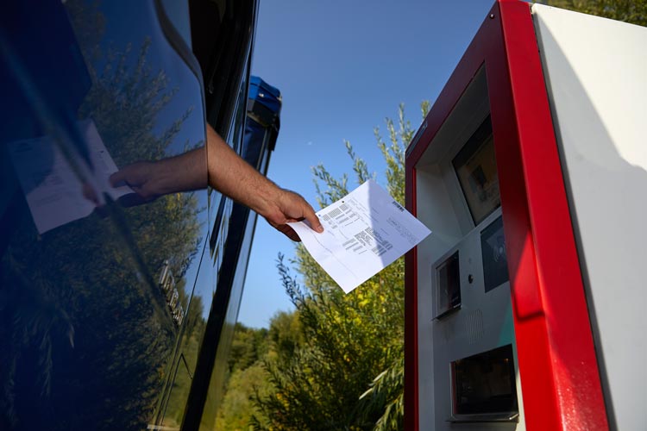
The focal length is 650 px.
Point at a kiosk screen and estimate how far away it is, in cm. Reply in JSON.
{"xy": [479, 172], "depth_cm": 167.3}
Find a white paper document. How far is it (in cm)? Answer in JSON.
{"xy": [361, 235], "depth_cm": 149.8}
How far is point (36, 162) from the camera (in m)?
0.80
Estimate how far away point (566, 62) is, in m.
1.36
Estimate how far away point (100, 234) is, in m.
0.90
